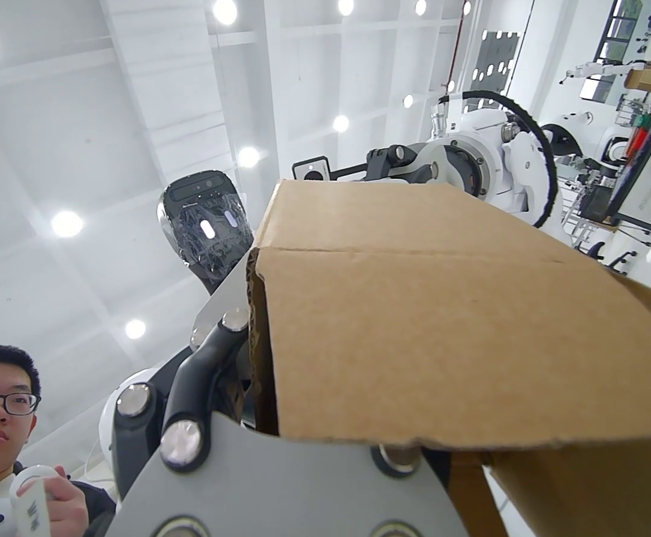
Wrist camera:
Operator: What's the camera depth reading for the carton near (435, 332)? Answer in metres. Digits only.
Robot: 0.07
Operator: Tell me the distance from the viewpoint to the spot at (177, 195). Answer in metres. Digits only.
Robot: 0.50
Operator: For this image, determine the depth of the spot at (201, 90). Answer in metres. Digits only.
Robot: 3.16
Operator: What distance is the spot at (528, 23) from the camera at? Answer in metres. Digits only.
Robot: 4.75
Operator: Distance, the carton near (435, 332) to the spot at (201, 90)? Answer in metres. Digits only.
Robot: 4.03
